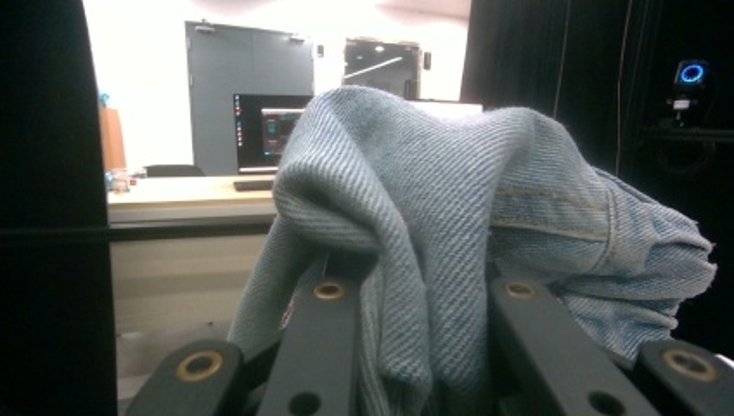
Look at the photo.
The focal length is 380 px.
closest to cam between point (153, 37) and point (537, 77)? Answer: point (537, 77)
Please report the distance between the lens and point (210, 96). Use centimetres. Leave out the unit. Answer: 390
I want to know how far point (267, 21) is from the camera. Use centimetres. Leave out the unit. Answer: 402
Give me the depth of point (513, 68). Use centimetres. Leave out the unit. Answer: 167
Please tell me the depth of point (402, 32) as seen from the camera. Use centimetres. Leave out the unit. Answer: 462
